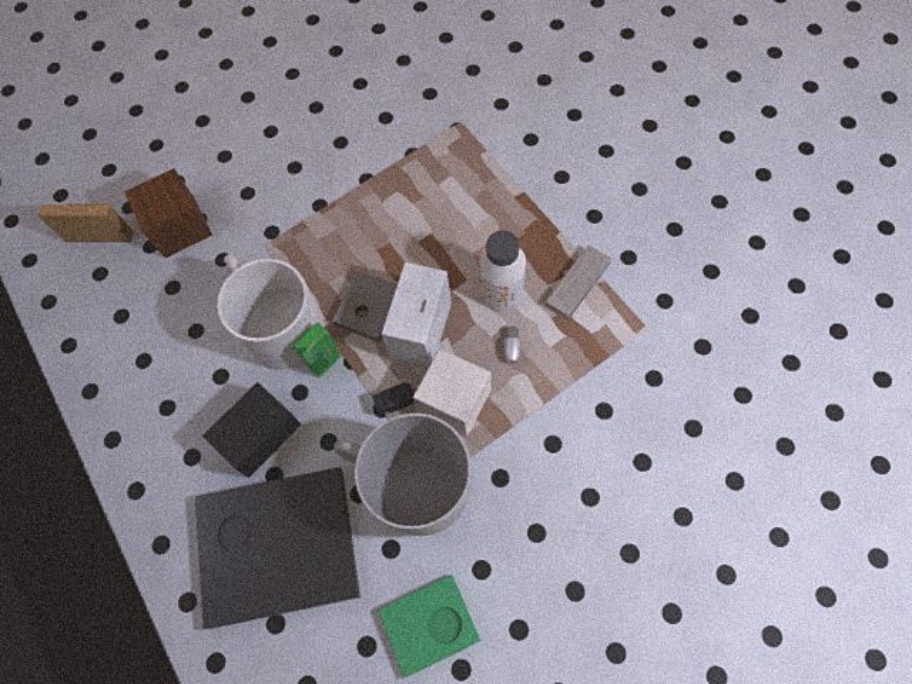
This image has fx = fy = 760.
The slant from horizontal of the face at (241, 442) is 0°.
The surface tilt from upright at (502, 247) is 90°.
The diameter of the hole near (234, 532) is 3.1 centimeters.
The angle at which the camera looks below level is 68°.
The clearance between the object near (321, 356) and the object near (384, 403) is 5.9 centimeters.
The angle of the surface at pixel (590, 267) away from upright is 90°.
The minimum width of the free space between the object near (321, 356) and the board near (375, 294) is 2.2 centimeters.
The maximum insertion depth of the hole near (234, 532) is 0.4 centimeters.
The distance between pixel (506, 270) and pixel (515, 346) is 8.3 centimeters.
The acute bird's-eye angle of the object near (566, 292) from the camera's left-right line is 54°.
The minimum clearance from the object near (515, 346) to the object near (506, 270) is 2.1 centimeters.
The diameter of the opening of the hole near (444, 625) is 3.0 centimeters.
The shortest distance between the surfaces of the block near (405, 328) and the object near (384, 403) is 2.2 centimeters.
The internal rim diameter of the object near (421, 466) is 9.1 centimeters.
